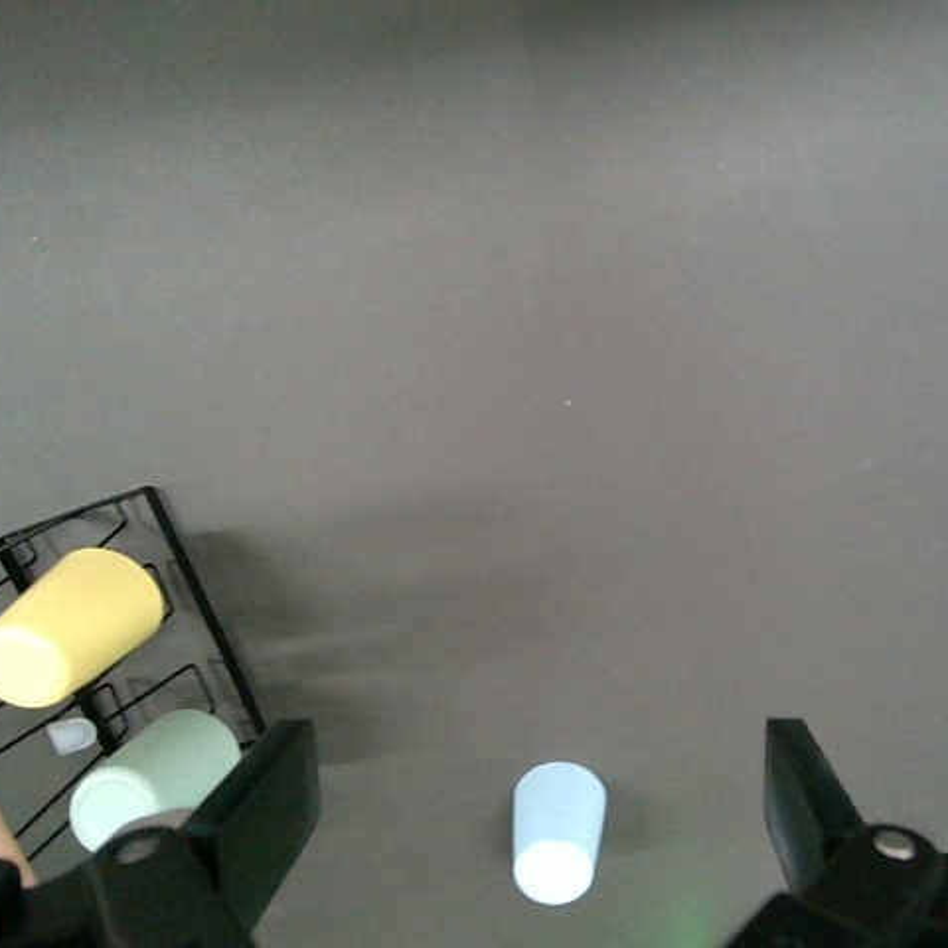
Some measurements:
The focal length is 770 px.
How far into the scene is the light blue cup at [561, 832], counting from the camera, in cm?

56.4 cm.

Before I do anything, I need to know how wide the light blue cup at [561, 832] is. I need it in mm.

70 mm.

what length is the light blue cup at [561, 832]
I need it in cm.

10.7 cm.

